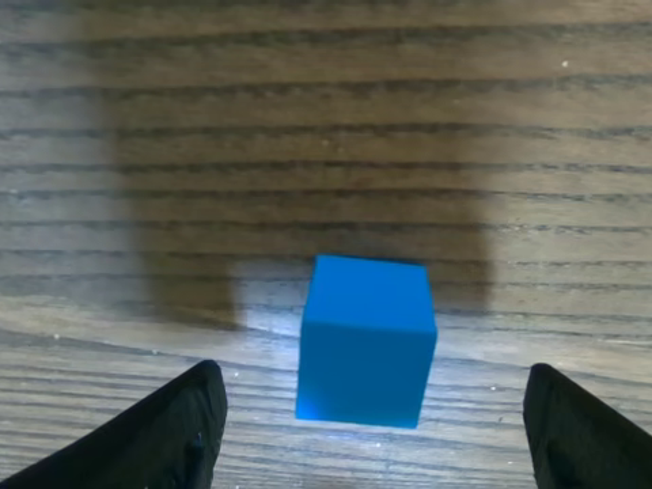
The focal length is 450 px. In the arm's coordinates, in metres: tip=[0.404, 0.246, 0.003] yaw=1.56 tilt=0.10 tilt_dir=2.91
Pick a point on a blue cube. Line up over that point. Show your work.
Blue cube: at (370, 332)
Spot straight below the gripper: (376, 385)
Error right in the image ≈ -0.001 m
Error up in the image ≈ 0.018 m
Image right, in the arm's axes = (cos(yaw), sin(yaw)) = (cos(1.56), sin(1.56)) = (0.011, 1.000)
Image up, in the arm's axes = (-sin(yaw), cos(yaw)) = (-1.000, 0.011)
Move = error right · image right + error up · image up = -0.001 · (0.011, 1.000) + 0.018 · (-1.000, 0.011) = (-0.018, -0.001) m
Goal = tip + move = (0.404, 0.246) + (-0.018, -0.001) = (0.386, 0.245) m
Distance to move = √((-0.018)² + (-0.001)²) = 0.018 m
Lined up already (within 0.02 m)? 0.018 < 0.02, so yes
